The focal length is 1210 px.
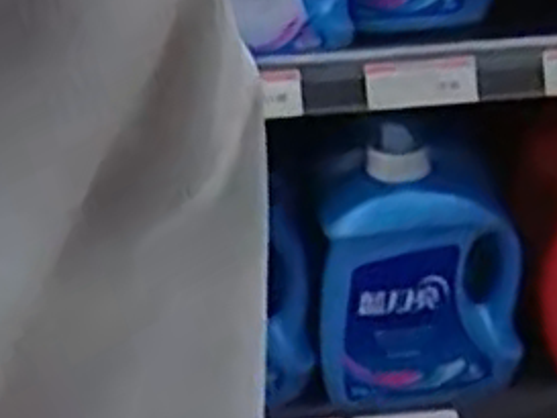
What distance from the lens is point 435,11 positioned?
3.576 feet

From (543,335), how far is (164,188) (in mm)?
990

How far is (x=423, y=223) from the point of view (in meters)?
1.139

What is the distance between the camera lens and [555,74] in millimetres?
1031

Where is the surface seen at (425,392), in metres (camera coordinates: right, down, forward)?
(0.142, 0.176, 1.182)

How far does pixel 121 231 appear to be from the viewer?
27.4 centimetres

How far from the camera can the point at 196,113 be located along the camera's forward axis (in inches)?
10.47

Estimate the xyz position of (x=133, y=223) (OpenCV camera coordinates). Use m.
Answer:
(-0.033, 0.003, 0.275)

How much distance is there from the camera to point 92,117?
0.235m

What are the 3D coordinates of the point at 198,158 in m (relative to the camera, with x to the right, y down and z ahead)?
(-0.018, -0.012, 0.275)

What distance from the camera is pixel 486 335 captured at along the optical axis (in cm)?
119.5

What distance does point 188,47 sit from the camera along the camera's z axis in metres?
0.257

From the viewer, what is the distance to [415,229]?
3.744 feet
